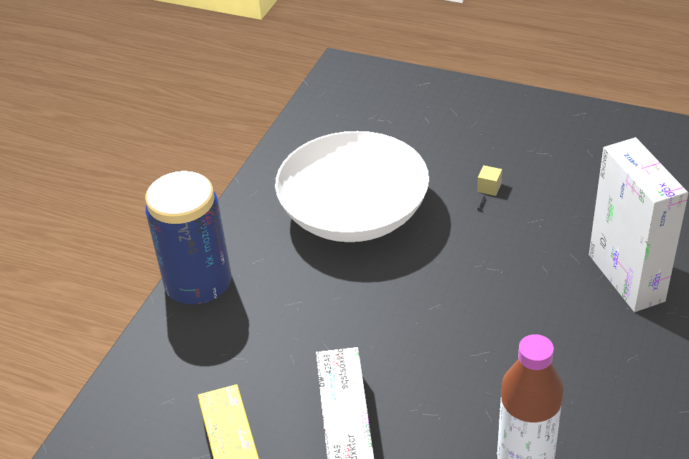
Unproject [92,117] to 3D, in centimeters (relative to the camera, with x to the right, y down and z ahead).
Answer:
(-71.2, -31.6, 311.5)

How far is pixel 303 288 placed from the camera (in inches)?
50.33

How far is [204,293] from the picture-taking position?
4.112 feet

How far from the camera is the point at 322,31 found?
3.366m

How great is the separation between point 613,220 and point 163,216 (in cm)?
48.9

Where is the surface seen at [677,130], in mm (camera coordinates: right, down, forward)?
(438, -130, 1447)

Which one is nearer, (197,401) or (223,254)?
(197,401)

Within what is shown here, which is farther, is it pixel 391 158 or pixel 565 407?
pixel 391 158

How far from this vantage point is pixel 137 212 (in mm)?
2813

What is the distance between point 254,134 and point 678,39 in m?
1.280

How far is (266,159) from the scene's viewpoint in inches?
57.19

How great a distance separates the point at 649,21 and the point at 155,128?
150.2cm

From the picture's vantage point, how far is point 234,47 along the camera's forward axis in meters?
3.331

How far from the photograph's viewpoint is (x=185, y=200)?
118.6cm

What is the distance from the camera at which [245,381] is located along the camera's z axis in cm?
118.3

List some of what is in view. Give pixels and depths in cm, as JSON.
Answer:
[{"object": "bowl", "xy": [352, 185], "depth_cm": 139.7}, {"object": "box", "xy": [636, 223], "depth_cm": 115.7}]

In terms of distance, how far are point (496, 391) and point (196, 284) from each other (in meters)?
0.354

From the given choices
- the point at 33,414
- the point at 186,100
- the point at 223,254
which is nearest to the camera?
the point at 223,254
